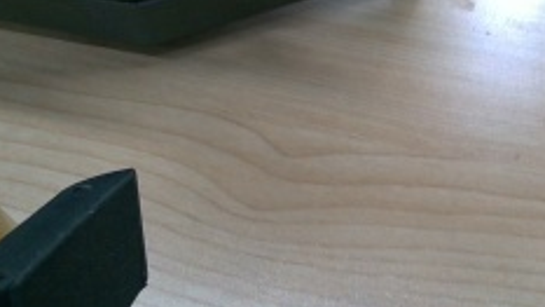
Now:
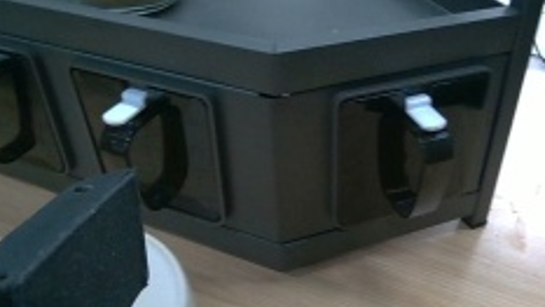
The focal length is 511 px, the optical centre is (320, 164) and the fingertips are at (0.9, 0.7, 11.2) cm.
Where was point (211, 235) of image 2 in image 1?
[41, 7]
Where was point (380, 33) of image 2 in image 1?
out of view
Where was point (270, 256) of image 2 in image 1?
[125, 26]
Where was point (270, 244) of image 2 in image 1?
[119, 6]
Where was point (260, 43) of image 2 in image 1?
out of view
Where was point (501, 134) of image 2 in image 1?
out of view
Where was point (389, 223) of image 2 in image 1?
out of view
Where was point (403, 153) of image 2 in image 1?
out of view
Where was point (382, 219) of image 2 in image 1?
out of view
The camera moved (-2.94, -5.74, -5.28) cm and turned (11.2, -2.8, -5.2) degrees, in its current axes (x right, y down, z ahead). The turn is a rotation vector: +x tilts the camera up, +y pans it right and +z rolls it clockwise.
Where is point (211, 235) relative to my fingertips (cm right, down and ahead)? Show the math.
Same point in image 1: (41, 7)
Lens distortion: small
With the camera's turn undone = (41, 7) rotated by (-11.2, 2.8, 5.2) degrees = (93, 92)
Parallax in y = 92 - 235 = -143 px
Pixels from centre = 92 - 164 = -72 px
Depth = (focal length * move down - pixels from centre * move ahead) / parallax = (511 * (-5.74) - (-72) * (-5.28)) / (-143) = (-2933.14 - 380.16) / (-143) = -3313.3 / (-143) = 23.2 cm
Right of the camera = (x - centre x) * depth / focal length = (211 - 320) * 23.2 / 511 = -4.9 cm
Down from the camera = (y - centre y) * depth / focal length = (235 - 164) * 23.2 / 511 = 3.2 cm
Offset = (right, down, depth) - fingertips = (-4.9, 3.2, 23.2) - (0.9, 0.7, 11.2) = (-5.8, 2.5, 12.0) cm
If I closed now, would that point be between the fingertips? no
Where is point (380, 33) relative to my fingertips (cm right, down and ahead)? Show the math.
Same point in image 1: out of view, so can't triangulate
Depth by eye ~ 18.6 cm
Right of the camera = (x - centre x) * depth / focal length = (380 - 320) * 18.6 / 511 = 2.2 cm
Down from the camera = (y - centre y) * depth / focal length = (33 - 164) * 18.6 / 511 = -4.8 cm
Offset = (right, down, depth) - fingertips = (2.2, -4.8, 18.6) - (0.9, 0.7, 11.2) = (1.3, -5.5, 7.4) cm
If I closed now, would that point be between the fingertips? no
